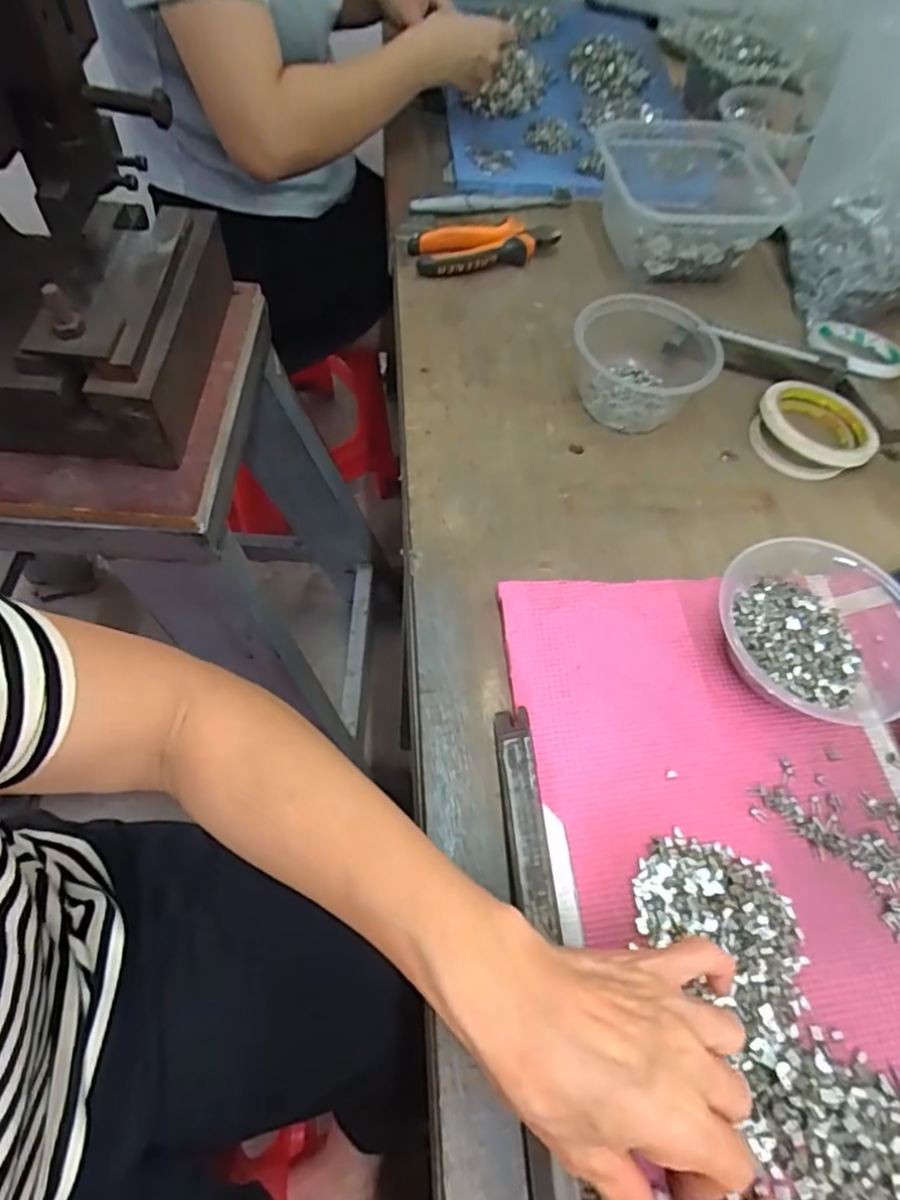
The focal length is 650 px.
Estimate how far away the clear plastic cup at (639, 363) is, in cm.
54.5
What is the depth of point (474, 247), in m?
0.629
